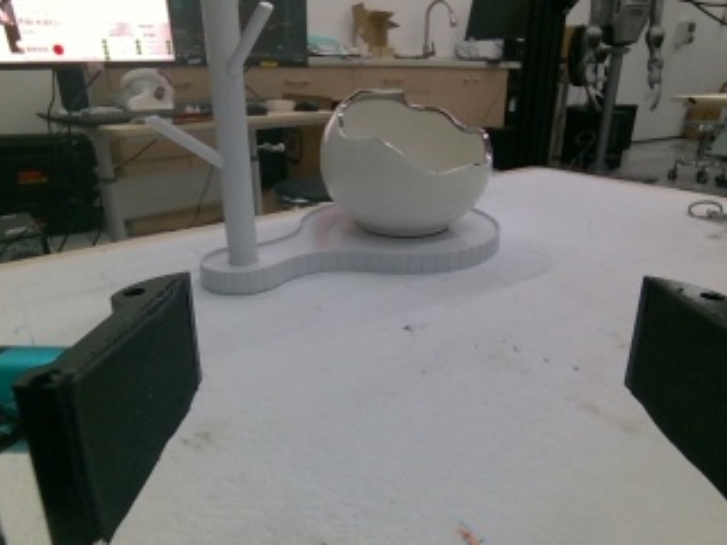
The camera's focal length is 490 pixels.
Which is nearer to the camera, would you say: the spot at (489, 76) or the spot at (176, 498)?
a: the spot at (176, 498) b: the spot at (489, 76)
a
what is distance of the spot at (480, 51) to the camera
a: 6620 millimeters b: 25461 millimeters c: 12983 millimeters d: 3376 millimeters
d
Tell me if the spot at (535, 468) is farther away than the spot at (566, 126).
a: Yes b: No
b
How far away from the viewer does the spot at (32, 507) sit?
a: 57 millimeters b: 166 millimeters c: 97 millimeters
b
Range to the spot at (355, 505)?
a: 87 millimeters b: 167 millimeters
b
